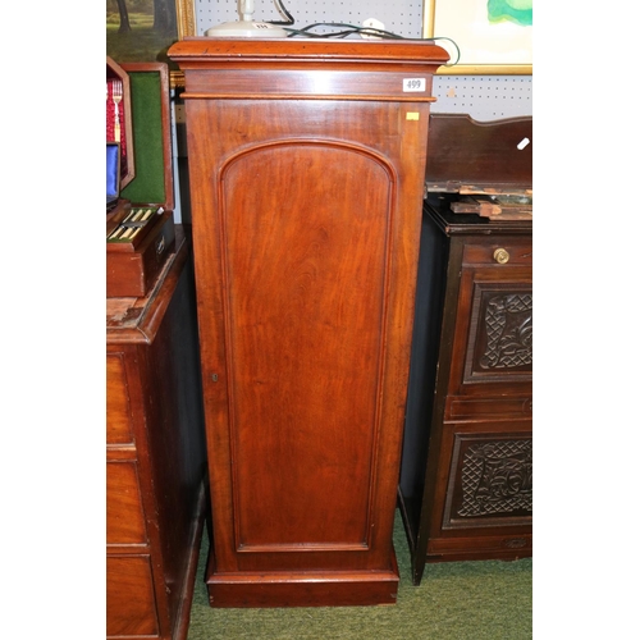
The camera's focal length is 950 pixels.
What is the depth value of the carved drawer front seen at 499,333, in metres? approx. 2.261 m
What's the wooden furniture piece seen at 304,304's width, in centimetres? approx. 46.9 cm
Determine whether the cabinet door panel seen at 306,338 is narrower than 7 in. nope
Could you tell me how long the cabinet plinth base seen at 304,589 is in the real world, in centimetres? approx. 48.0 cm
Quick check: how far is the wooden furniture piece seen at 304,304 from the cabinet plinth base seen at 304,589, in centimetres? approx. 79.5 cm
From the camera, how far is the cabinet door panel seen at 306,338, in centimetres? approx. 216.2 cm
